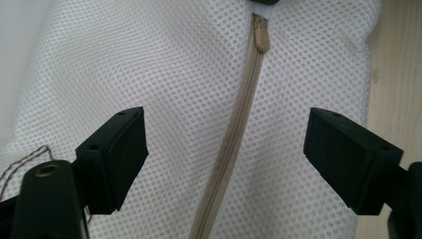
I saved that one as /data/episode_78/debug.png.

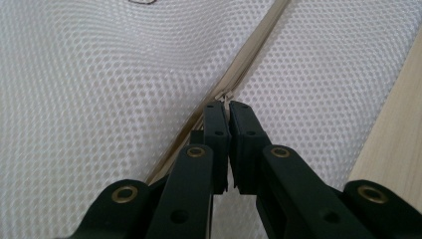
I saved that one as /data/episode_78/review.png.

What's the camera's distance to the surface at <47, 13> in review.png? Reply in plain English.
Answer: Relative to the camera, the surface at <47, 13> in review.png sits at a depth of 14.4 cm.
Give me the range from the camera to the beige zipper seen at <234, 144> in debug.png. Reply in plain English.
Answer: The range from the camera to the beige zipper seen at <234, 144> in debug.png is 15.9 cm.
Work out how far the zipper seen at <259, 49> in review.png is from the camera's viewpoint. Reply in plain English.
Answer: Relative to the camera, the zipper seen at <259, 49> in review.png sits at a depth of 13.6 cm.
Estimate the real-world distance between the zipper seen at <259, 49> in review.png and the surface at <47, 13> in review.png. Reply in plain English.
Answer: As the crow flies, the zipper seen at <259, 49> in review.png to the surface at <47, 13> in review.png is 14.3 cm.
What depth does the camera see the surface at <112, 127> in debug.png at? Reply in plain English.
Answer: The surface at <112, 127> in debug.png appears at a camera distance of 8.0 cm.
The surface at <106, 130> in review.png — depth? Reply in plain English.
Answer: The camera sees the surface at <106, 130> in review.png at a depth of 11.0 cm.
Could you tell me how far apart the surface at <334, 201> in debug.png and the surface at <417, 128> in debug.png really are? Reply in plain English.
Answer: Straight-line distance, the surface at <334, 201> in debug.png to the surface at <417, 128> in debug.png: 8.2 cm.
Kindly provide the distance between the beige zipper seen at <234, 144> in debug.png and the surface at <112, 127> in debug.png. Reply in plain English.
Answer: distance from the beige zipper seen at <234, 144> in debug.png to the surface at <112, 127> in debug.png is roughly 9.7 cm
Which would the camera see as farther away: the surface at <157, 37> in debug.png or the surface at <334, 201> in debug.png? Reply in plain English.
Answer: Out of the surface at <157, 37> in debug.png and the surface at <334, 201> in debug.png, the one further from the camera is the surface at <157, 37> in debug.png.
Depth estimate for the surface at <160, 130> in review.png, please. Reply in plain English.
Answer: The range from the camera to the surface at <160, 130> in review.png is 11.1 cm.
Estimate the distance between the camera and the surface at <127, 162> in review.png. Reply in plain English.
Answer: Measured from the camera, the surface at <127, 162> in review.png is 10.5 cm away.
